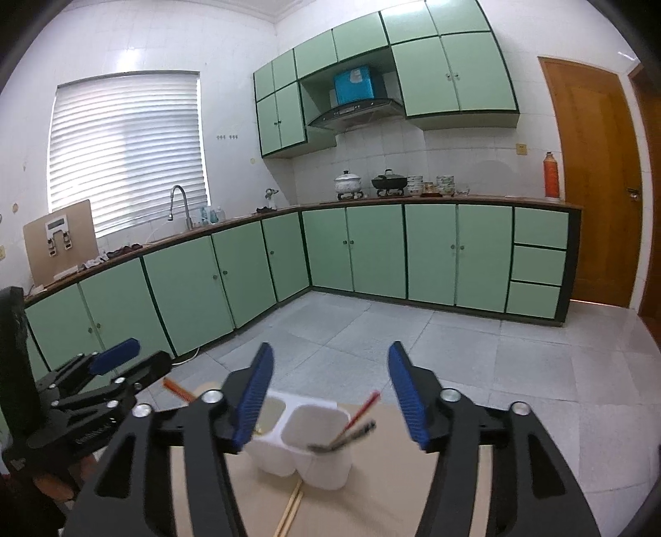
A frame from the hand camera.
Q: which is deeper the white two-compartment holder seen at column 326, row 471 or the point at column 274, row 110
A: The point at column 274, row 110
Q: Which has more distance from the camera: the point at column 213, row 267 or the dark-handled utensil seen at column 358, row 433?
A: The point at column 213, row 267
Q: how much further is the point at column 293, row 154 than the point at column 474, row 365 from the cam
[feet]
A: Approximately 4.6 feet
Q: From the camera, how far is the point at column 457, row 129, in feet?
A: Approximately 5.2 feet
